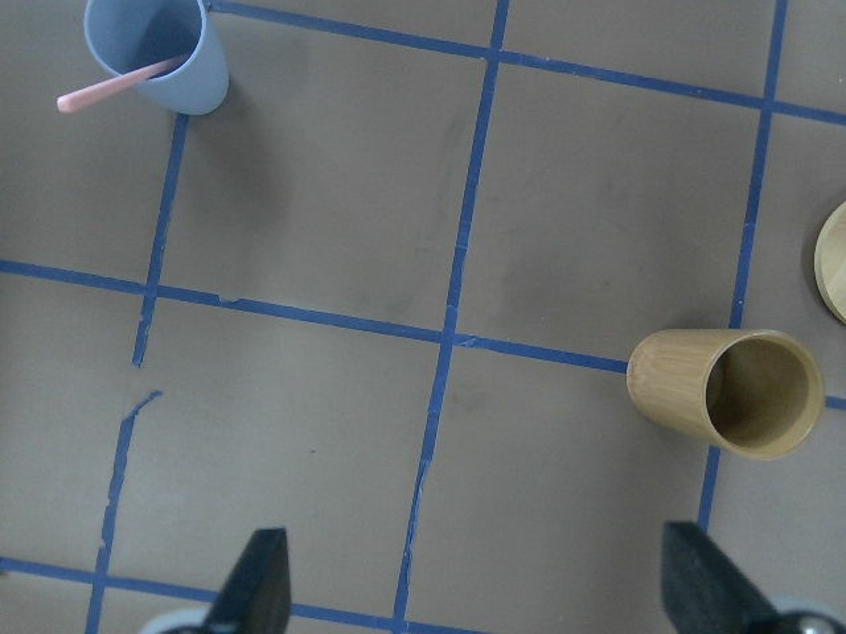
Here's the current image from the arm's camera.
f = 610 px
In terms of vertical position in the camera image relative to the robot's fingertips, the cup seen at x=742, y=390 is further up.
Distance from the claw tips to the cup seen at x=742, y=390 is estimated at 15.3 inches.
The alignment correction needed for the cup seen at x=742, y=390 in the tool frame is 9.1 inches to the right and 1.1 inches down.
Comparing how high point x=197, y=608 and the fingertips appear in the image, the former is lower.
